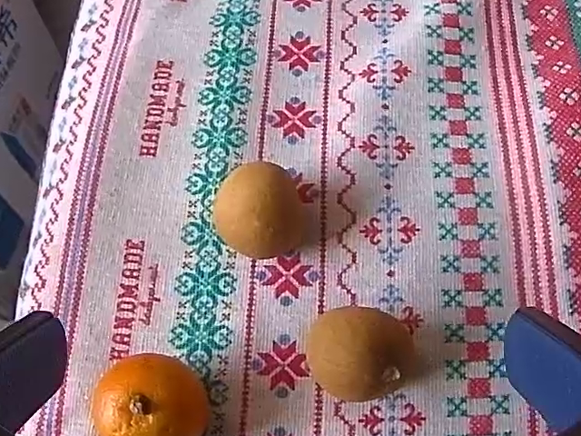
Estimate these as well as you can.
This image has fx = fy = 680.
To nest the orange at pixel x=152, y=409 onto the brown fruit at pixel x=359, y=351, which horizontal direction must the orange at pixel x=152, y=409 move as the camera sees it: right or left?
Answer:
Right
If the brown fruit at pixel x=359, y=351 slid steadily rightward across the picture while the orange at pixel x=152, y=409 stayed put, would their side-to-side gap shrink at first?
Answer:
No
